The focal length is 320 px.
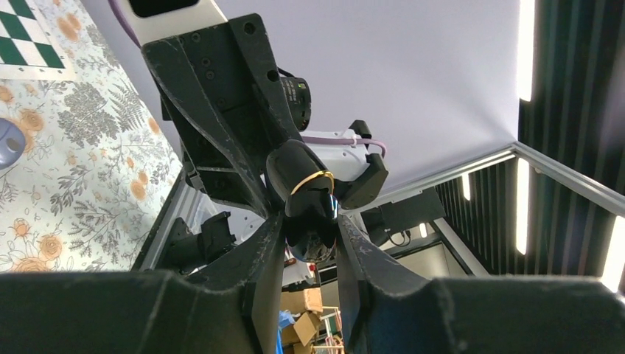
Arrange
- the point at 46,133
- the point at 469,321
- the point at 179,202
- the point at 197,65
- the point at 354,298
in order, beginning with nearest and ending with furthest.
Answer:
the point at 469,321 → the point at 354,298 → the point at 197,65 → the point at 46,133 → the point at 179,202

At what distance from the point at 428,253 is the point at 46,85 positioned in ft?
17.836

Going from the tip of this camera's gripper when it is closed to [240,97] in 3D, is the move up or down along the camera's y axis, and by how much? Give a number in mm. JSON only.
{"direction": "up", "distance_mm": 73}

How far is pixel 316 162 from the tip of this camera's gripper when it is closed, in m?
0.030

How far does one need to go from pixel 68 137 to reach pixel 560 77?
9.084 feet

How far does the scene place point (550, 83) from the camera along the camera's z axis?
227.3 centimetres

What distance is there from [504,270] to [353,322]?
4776 millimetres

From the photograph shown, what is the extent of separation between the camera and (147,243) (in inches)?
21.87

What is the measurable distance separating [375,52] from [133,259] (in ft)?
2.232

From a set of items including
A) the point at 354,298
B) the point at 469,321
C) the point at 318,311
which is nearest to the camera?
the point at 469,321

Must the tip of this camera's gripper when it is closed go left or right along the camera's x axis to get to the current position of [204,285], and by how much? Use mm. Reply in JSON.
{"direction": "left", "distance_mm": 22}

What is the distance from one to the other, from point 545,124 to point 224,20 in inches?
115.67

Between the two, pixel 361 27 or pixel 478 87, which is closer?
pixel 361 27

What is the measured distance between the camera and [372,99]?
2.754 ft

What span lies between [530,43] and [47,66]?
9.304 ft

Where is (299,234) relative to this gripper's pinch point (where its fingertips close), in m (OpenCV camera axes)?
(-0.004, 0.004, -0.017)

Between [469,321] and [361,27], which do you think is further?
[361,27]

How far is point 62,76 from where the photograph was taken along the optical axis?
1.626 ft

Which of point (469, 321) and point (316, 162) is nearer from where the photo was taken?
point (469, 321)

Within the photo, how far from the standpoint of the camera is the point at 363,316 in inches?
2.57

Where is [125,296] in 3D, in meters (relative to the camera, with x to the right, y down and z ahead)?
(-0.020, 0.012, 0.033)

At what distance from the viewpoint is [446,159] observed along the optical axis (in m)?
0.973

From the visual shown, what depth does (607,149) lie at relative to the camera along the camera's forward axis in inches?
80.18

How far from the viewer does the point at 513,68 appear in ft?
2.775

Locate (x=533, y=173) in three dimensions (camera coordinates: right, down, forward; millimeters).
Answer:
(2010, -61, 2876)

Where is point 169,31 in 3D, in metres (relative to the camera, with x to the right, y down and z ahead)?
(-0.091, -0.094, 0.197)

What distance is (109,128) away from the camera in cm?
56.7
